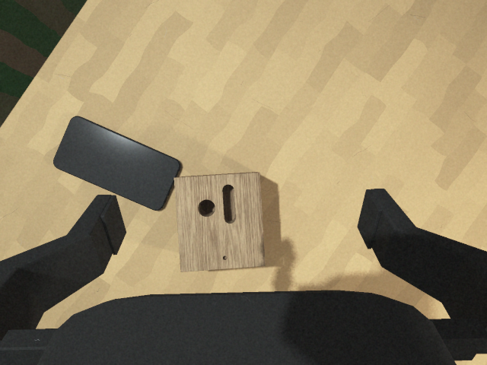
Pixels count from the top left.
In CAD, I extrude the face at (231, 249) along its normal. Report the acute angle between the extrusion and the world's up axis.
0 deg
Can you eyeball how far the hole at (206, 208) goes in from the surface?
3.5 cm
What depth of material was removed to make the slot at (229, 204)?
2.1 cm
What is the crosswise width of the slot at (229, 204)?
1.3 cm
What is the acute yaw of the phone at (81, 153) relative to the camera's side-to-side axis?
24 deg
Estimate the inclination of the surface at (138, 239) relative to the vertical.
90 deg
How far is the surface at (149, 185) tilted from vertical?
90 deg
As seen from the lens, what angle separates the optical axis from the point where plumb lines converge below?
3 deg
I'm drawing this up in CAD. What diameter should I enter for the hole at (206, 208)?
1.9 cm
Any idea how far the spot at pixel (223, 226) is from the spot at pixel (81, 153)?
20.6 cm
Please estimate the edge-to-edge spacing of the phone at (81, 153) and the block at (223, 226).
0.7 cm
